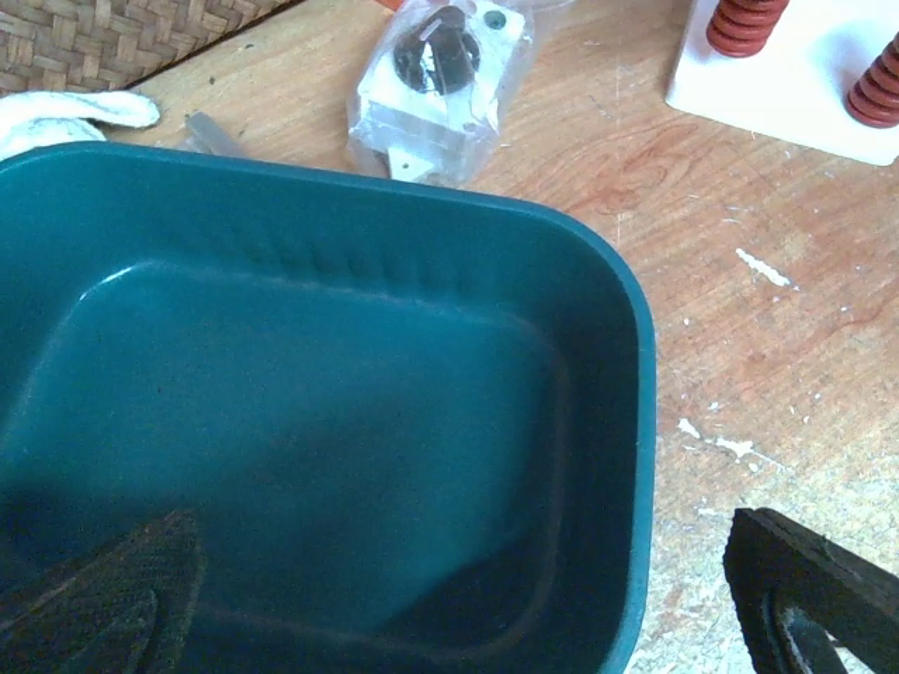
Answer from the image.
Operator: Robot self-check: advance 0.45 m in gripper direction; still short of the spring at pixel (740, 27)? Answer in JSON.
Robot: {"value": false}
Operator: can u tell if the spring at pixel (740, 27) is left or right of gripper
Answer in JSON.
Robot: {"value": "right"}
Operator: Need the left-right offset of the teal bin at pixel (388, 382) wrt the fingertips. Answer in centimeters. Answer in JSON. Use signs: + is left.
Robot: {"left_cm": 3.1}
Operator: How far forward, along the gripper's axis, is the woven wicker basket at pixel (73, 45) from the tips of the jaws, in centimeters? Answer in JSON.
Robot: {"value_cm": 21.4}
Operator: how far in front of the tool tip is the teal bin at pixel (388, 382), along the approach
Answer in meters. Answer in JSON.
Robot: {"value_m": 0.126}
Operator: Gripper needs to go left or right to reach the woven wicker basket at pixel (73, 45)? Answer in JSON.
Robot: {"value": "left"}
